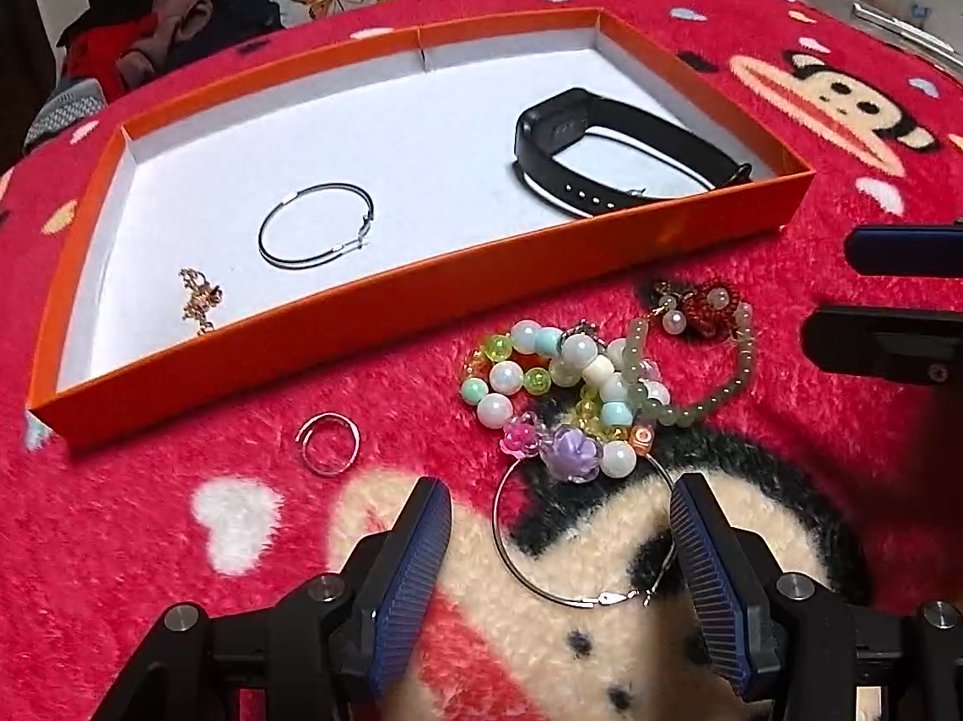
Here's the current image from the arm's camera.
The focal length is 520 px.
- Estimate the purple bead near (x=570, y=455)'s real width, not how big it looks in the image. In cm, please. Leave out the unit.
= 1.4
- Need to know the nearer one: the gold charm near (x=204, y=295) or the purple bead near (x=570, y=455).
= purple bead
